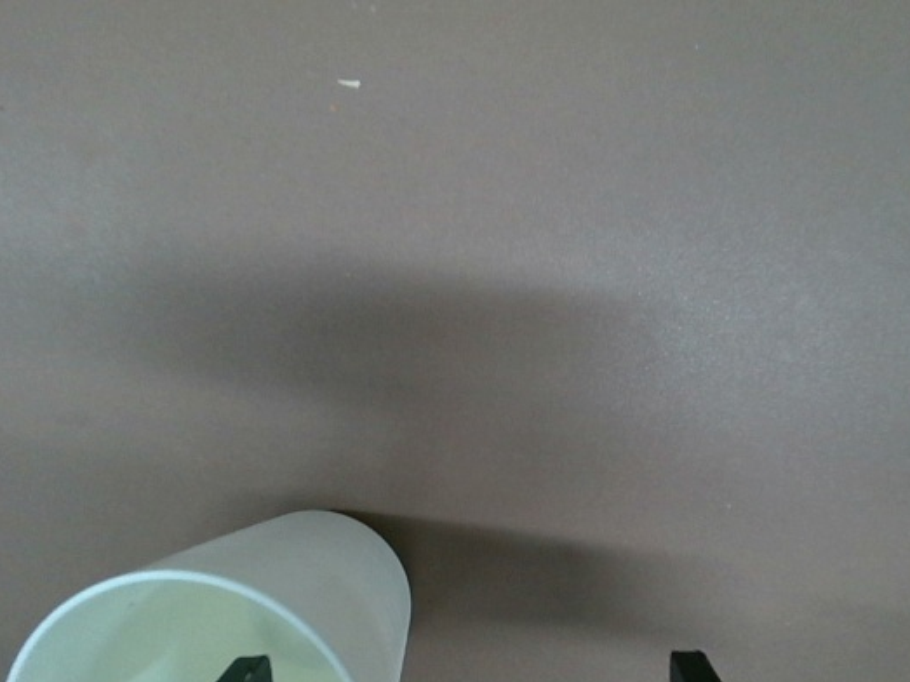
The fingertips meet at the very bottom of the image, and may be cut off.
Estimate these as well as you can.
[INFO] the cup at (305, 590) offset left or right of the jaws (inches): 1.3 to the left
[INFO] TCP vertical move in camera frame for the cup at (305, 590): up
